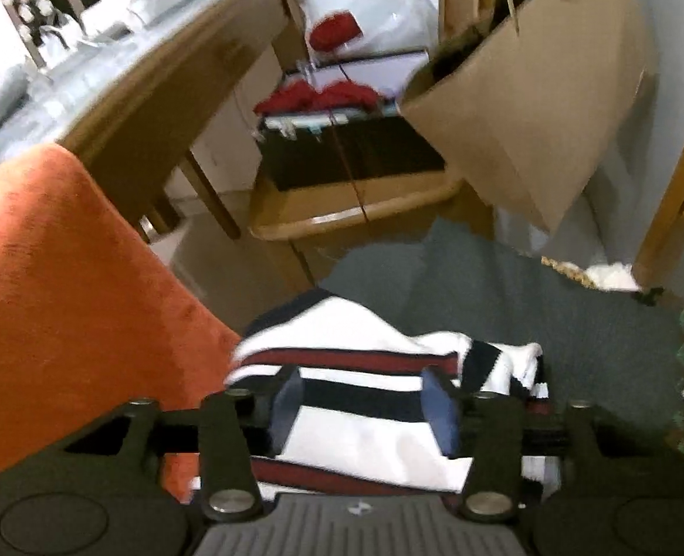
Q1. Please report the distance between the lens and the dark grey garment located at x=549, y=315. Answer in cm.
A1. 29cm

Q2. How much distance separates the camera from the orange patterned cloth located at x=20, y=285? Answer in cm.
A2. 30cm

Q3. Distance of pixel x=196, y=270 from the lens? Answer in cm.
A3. 136cm

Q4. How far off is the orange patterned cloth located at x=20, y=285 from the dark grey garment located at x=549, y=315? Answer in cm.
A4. 43cm

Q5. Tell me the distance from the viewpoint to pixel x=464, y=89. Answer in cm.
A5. 38cm

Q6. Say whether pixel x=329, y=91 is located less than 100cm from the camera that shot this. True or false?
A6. true

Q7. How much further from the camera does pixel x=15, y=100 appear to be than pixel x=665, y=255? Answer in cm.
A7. 24cm

